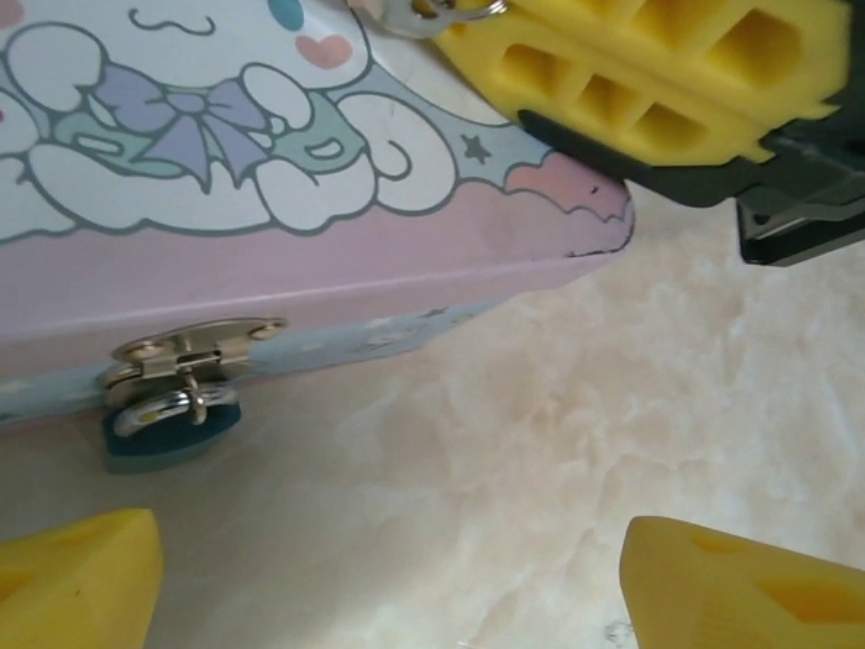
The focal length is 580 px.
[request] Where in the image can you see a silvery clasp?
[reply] (192, 350)
